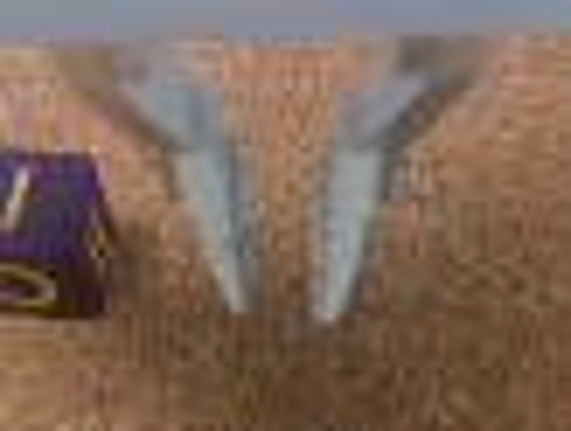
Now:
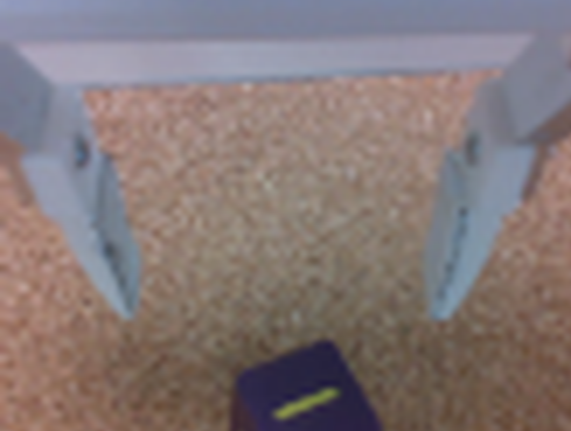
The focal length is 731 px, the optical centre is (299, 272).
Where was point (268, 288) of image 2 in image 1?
out of view
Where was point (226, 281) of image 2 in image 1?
out of view
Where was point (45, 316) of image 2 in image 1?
out of view
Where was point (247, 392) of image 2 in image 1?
out of view
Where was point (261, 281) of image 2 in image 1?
out of view
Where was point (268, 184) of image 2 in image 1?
out of view
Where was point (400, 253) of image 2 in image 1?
out of view
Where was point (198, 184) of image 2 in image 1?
out of view
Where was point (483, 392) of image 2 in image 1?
out of view
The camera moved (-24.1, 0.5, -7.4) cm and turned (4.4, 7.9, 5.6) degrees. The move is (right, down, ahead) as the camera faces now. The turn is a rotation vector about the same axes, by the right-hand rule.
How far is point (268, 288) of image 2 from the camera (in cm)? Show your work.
Same point in image 1: out of view, so can't triangulate
Depth ≈ 28.2 cm
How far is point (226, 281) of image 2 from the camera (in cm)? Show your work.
Same point in image 1: out of view, so can't triangulate
Depth ≈ 28.2 cm
